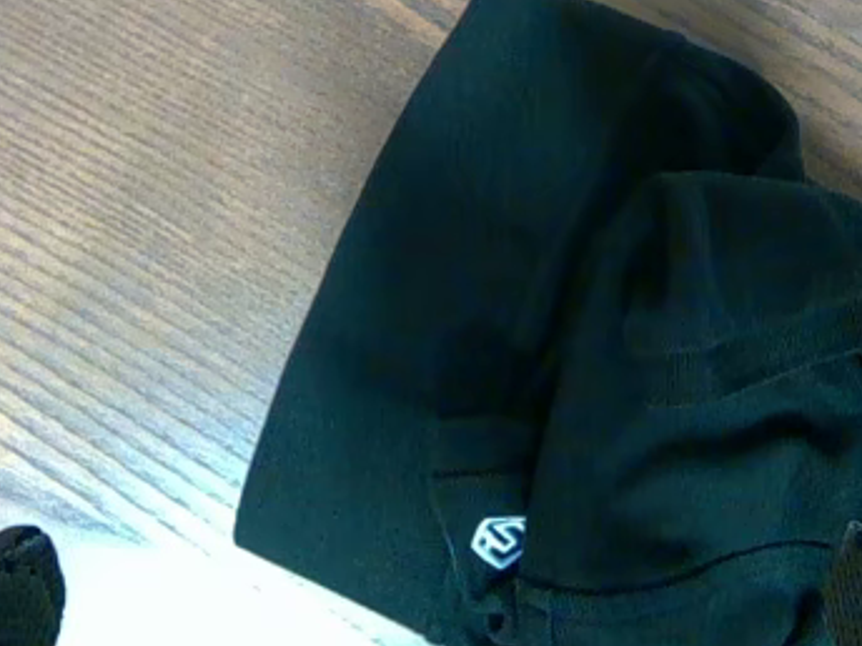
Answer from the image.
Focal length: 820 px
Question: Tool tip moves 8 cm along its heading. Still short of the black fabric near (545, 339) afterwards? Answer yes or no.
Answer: Yes

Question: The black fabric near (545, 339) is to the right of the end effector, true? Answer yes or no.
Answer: Yes

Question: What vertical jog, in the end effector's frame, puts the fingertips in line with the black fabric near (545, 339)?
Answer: 5.8 cm down

